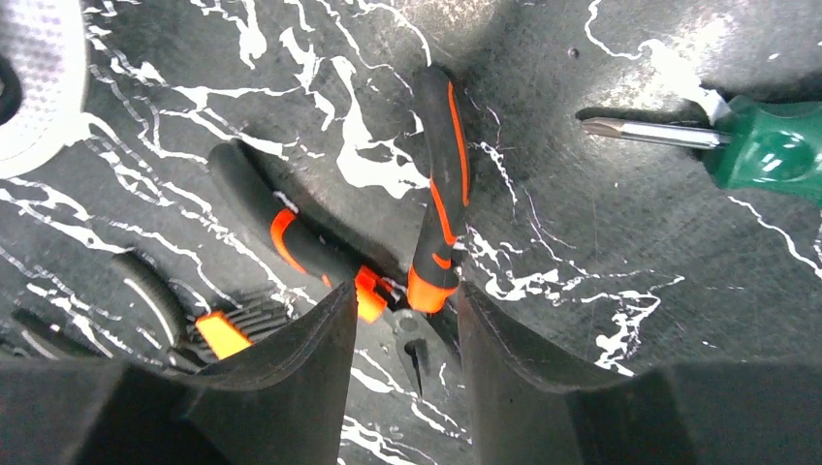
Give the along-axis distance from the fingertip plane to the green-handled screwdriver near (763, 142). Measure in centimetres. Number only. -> 0.8
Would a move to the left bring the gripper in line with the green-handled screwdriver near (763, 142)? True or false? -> False
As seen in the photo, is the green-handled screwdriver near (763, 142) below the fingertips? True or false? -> False
